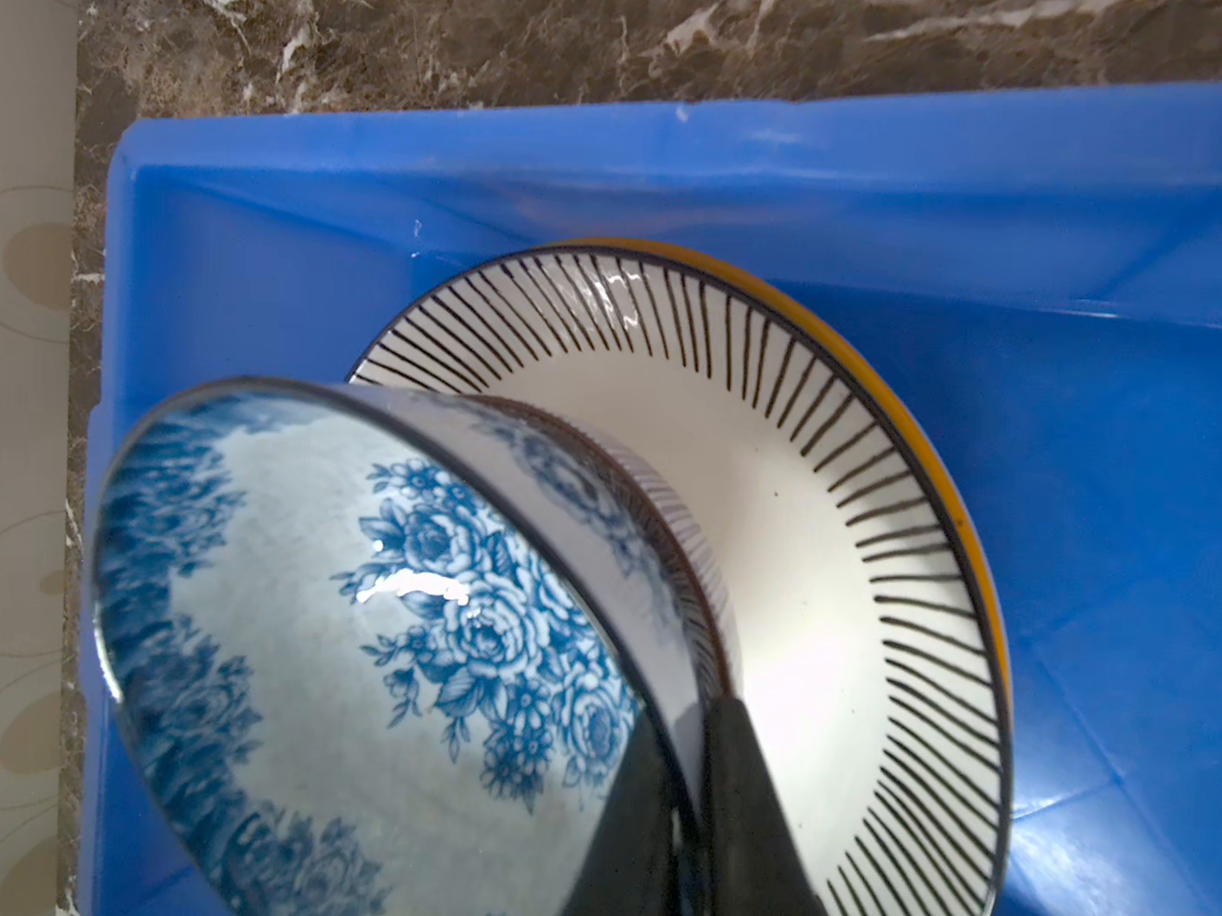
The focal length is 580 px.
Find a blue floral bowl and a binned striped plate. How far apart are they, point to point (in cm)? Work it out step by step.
Blue floral bowl: pixel (402, 609), depth ≈ 14.3 cm
Binned striped plate: pixel (627, 335), depth ≈ 15.2 cm
Offset across the image ≈ 8.4 cm
Depth offset = 15.2 − 14.3 = 0.9 cm
Straight-line distance = √(offset across the image² + depth offset²) = √(8.4² + 0.9²) = 8.4 cm
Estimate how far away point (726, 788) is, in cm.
7.4
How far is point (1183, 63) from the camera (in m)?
0.14
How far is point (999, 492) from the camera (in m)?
0.16
